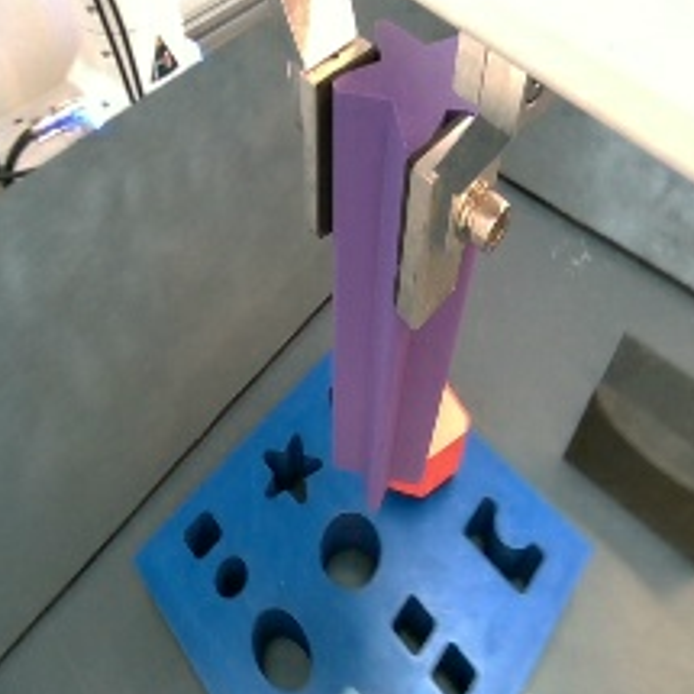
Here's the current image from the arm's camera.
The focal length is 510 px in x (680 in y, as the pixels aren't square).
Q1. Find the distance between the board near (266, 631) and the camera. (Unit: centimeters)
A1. 34.7 centimeters

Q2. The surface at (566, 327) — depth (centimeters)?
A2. 51.3 centimeters

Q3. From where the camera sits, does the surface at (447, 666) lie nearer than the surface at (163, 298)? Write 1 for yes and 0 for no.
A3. 1

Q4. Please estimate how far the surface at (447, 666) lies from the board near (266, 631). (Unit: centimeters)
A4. 12.5 centimeters

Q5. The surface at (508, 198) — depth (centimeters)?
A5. 61.5 centimeters

